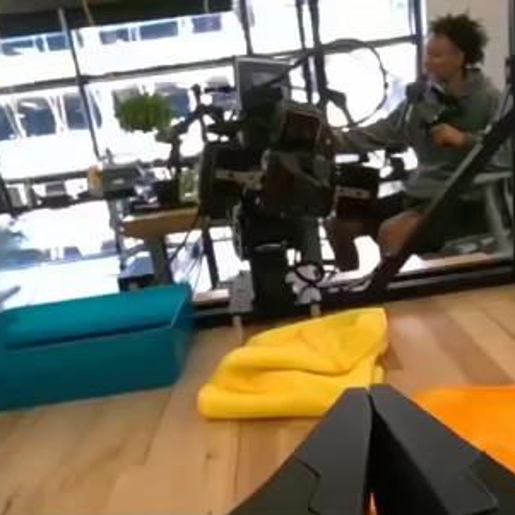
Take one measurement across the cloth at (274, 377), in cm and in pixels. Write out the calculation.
Real size ≈ 19.3 cm
Opposite edges: (200, 396), (384, 350)
Size in pixels = √((384 − 200)² + (396 − 350)²) = 190 px
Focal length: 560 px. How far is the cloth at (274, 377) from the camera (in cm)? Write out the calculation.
Distance = focal length × real size ÷ size in pixels = 560 × 19.3 ÷ 190 = 56.9 cm
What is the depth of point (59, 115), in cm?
374.5
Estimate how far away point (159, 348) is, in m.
0.58
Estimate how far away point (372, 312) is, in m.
0.61
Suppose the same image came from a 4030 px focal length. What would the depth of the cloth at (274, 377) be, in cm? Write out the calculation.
Distance = focal length × real size ÷ size in pixels = 4030 × 19.3 ÷ 190 = 409.4 cm
